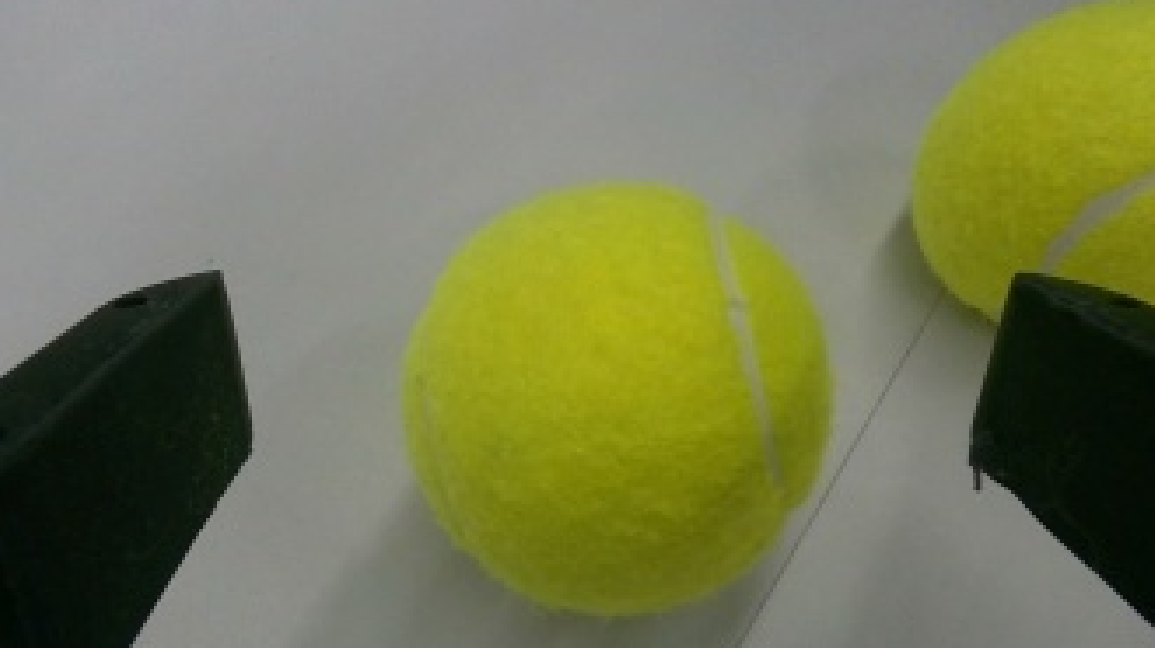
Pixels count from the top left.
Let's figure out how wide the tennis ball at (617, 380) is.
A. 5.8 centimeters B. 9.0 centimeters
A
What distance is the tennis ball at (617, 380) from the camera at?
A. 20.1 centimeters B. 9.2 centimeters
B
